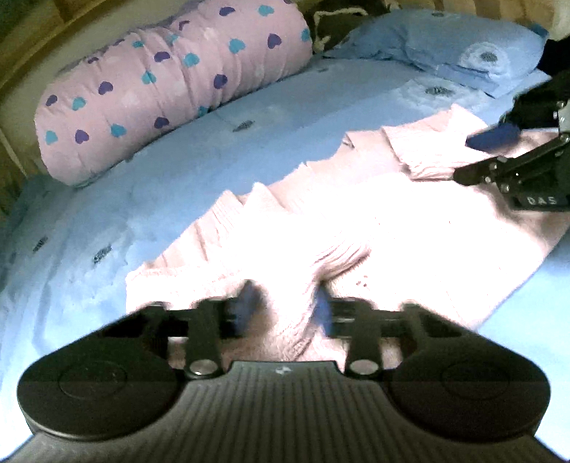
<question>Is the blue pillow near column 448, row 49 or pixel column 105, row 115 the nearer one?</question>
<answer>the blue pillow near column 448, row 49</answer>
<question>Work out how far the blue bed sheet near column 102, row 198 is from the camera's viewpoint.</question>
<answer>50.9cm</answer>
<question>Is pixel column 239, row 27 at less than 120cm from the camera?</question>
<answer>yes</answer>
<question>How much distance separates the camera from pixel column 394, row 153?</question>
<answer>26.4cm</answer>
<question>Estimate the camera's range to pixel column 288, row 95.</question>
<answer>58.8cm</answer>
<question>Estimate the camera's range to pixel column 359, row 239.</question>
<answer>15.9cm</answer>
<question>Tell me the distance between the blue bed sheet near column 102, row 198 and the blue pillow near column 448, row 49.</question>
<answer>84.8cm</answer>
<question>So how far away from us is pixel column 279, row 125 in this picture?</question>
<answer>46.2cm</answer>
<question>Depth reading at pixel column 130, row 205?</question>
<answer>41.7cm</answer>
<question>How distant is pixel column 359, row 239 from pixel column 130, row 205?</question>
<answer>40.9cm</answer>
